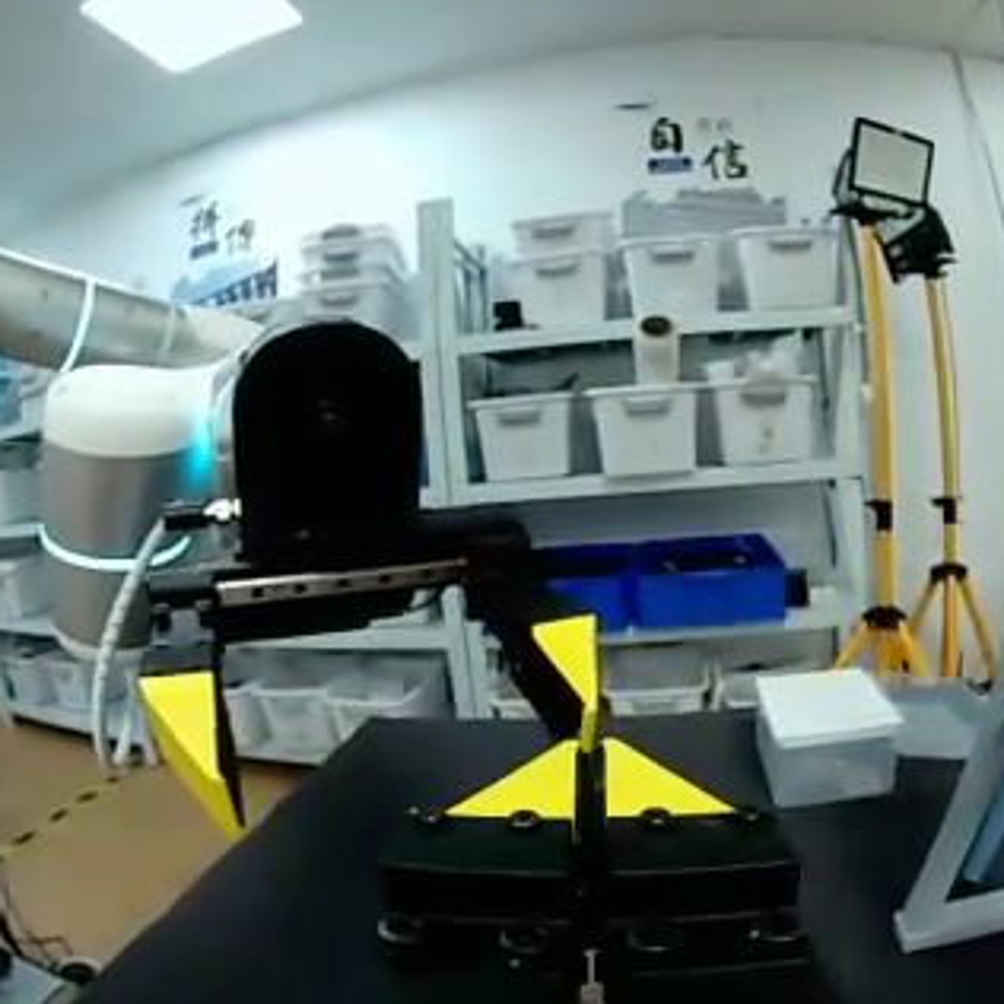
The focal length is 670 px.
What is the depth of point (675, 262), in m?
1.779
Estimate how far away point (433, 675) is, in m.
2.099
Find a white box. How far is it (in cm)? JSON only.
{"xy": [640, 420], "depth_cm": 171.2}
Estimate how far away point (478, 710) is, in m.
1.933
